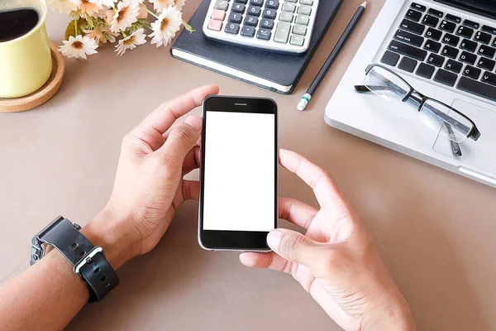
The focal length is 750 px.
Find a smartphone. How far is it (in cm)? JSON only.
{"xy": [238, 173], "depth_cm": 66.6}
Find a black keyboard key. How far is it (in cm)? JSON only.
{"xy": [407, 50], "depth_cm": 76.4}
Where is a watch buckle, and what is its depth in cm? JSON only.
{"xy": [88, 259], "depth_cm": 62.5}
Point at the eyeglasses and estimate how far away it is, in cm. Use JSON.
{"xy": [422, 104], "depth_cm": 72.6}
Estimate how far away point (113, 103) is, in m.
0.749
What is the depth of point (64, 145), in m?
0.720
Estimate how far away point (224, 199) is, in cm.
65.8
